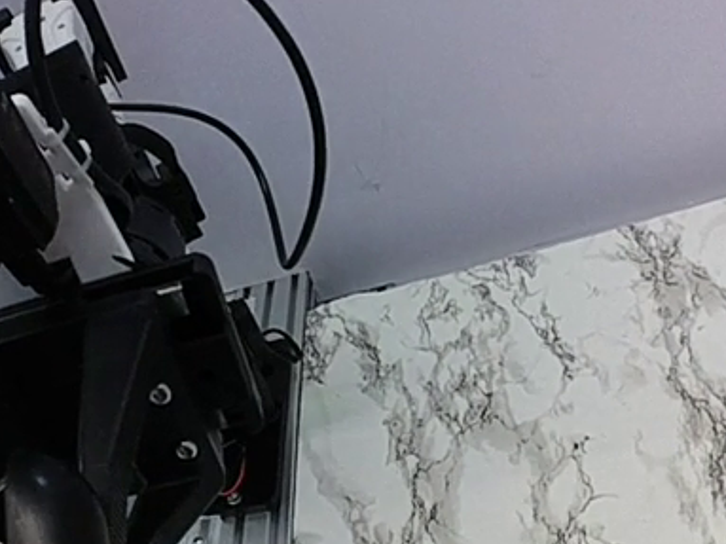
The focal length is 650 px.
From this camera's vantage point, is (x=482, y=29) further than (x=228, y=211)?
No

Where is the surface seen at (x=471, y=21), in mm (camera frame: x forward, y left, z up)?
(589, -103, 239)

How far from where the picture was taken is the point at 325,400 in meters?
0.56

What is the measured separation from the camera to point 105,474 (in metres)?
0.14

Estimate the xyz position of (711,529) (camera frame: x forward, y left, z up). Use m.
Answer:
(0.352, -0.221, -0.164)

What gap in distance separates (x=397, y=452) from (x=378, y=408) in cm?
5.2

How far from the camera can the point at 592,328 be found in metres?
0.54

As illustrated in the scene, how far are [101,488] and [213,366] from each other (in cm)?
7.1

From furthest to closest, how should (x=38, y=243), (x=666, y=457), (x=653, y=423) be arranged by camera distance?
(x=653, y=423)
(x=666, y=457)
(x=38, y=243)

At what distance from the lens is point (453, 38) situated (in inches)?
23.56

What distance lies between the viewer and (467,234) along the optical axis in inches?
28.35

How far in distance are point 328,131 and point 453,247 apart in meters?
0.20

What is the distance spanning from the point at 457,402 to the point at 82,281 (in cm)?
37.8

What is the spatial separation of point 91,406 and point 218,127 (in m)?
0.53

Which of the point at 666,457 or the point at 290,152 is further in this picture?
the point at 290,152

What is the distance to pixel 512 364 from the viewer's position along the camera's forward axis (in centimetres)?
53.1

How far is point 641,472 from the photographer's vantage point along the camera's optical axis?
40.7 centimetres

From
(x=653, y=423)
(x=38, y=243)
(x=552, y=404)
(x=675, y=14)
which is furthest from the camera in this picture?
(x=675, y=14)

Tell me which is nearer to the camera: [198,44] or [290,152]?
[198,44]

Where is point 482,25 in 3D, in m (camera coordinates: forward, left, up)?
(0.591, -0.115, 0.236)

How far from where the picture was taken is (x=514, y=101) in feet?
2.08

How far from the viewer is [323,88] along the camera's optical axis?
24.56 inches

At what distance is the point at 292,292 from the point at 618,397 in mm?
379
